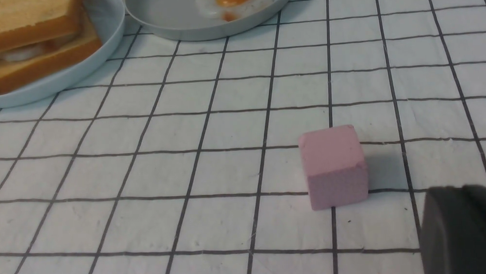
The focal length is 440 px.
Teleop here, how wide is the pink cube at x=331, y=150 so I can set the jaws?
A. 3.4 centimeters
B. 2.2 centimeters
A
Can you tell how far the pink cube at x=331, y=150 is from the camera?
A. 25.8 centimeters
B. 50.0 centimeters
A
